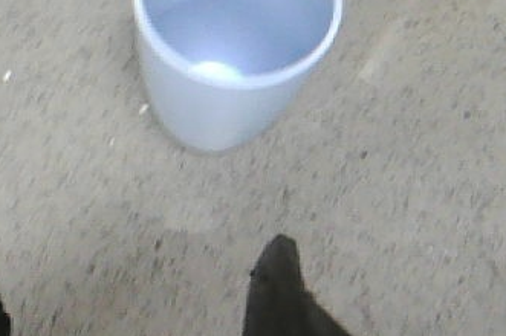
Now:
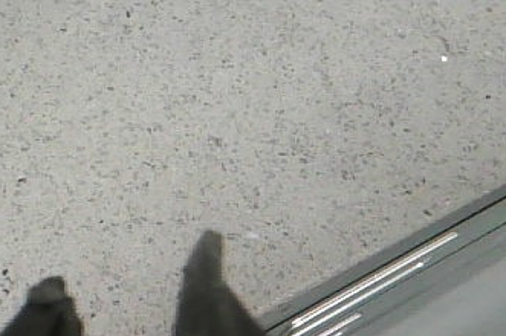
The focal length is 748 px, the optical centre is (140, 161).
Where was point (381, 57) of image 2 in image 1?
[425, 291]
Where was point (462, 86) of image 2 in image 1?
out of view
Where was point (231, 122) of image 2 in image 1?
out of view
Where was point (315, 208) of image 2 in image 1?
out of view
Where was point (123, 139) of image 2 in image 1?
out of view
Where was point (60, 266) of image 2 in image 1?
out of view
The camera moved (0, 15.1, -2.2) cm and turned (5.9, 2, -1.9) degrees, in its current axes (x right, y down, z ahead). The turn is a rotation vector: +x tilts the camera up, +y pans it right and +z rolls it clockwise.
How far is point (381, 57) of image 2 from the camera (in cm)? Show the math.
Match in image 1: (425, 291)
Lens distortion: small
With the camera's turn undone = (425, 291) rotated by (-5.9, -2, 1.9) degrees = (396, 379)
Shift in y = 379 − 57 = 322 px
Pixels from centre = 379 − 161 = 218 px
Depth = (focal length × move down − pixels from centre × move ahead) / shift = (748 × 15.1 − 218 × (-2.2)) / 322 = (11294.8 − (-479.6)) / 322 = 11774.4 / 322 = 36.6 cm
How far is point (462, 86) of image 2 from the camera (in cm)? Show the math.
Match in image 1: out of view, so can't triangulate
Depth ≈ 36.2 cm
